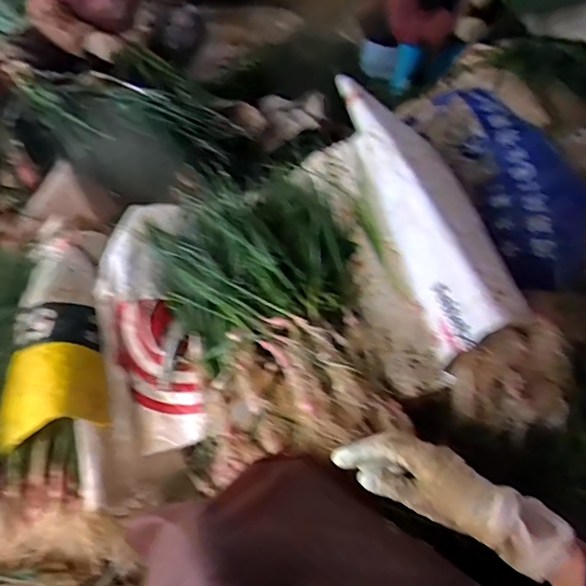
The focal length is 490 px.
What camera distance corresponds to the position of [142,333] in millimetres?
829

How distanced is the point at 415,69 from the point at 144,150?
1.253m

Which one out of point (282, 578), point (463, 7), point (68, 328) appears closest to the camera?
point (282, 578)

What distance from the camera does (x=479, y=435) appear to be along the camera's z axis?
2.726 feet

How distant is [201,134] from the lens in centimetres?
142.4

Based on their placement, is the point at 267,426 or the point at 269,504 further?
the point at 267,426

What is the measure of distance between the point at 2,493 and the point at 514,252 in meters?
0.871

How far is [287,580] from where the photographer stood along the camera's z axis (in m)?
0.491

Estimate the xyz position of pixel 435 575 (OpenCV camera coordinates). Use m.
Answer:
(0.155, 0.307, 0.526)

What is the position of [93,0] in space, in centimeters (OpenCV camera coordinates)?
(-68.0, -99.7, 169.2)

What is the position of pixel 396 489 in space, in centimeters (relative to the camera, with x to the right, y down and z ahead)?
(9.7, 18.4, 45.5)

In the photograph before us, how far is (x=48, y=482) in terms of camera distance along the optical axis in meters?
0.735

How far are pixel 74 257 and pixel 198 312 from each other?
281 millimetres

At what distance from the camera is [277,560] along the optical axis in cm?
50.2

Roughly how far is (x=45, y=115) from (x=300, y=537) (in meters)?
1.300

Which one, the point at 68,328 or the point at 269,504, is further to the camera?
the point at 68,328

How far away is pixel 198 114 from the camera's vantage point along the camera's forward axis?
1421 millimetres

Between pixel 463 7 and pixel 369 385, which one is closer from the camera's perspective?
pixel 369 385

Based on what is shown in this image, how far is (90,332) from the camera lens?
0.798 m

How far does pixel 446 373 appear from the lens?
2.518 feet

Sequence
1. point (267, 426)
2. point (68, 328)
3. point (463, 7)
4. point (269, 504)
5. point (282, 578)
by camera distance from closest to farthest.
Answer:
point (282, 578)
point (269, 504)
point (267, 426)
point (68, 328)
point (463, 7)

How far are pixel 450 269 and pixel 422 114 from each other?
494 millimetres

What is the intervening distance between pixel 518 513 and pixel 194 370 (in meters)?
0.515
